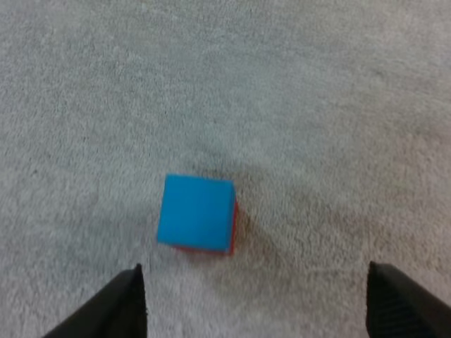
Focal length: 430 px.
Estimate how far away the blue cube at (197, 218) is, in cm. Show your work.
Physical size: about 4.2 cm
Edge pixels: (194, 249), (203, 177)
Size in pixels = sqrt((203 - 194)^2 + (249 - 177)^2) = 73 px
Distance = focal length * physical size / size in pixels = 430 * 4.2 / 73 = 24.7 cm
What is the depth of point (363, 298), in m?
0.308
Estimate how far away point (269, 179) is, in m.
0.329
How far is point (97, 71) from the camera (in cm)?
35.5
